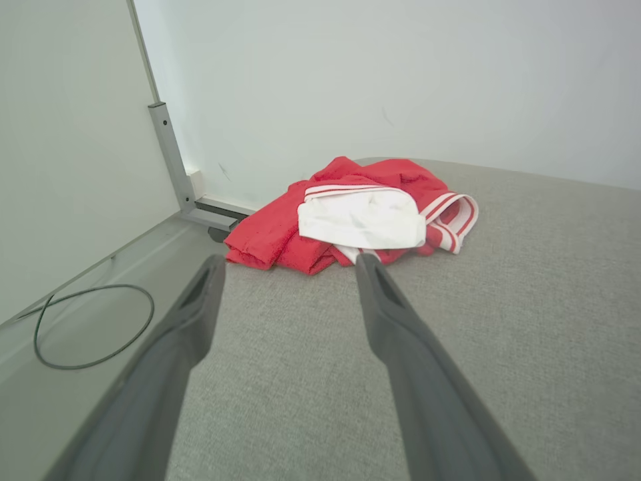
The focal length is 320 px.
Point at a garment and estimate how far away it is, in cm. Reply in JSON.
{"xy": [354, 206], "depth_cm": 28.4}
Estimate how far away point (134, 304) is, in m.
0.745
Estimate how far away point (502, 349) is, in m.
0.208
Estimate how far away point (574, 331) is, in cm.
21.0
